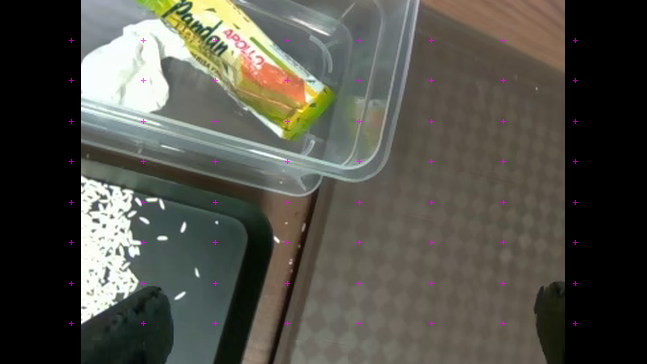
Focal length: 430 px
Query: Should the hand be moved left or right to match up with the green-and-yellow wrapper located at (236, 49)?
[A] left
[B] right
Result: A
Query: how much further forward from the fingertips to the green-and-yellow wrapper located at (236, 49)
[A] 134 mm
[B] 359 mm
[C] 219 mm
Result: C
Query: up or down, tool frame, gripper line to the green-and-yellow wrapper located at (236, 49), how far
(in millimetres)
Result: 9 mm up
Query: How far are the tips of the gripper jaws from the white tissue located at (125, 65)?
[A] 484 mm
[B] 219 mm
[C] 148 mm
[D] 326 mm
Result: B
